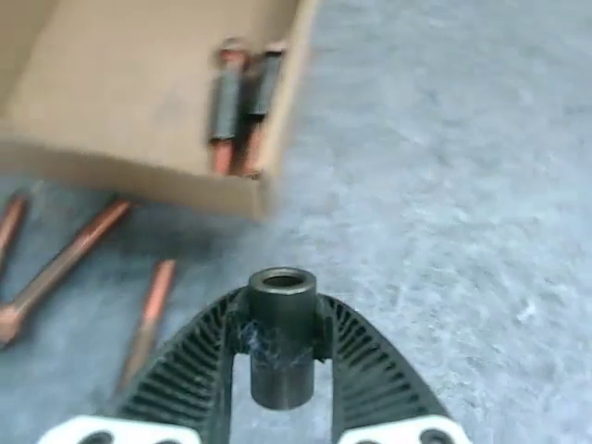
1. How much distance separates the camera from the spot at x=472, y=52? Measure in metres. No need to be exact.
0.24 m.
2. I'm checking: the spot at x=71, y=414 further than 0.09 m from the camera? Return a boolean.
True
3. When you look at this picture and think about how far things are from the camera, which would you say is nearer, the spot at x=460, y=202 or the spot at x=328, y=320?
The spot at x=328, y=320.
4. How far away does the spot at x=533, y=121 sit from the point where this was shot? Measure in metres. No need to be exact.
0.23 m.
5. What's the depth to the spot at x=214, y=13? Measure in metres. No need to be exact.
0.24 m.
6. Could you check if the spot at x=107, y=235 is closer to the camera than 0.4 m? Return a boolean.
True
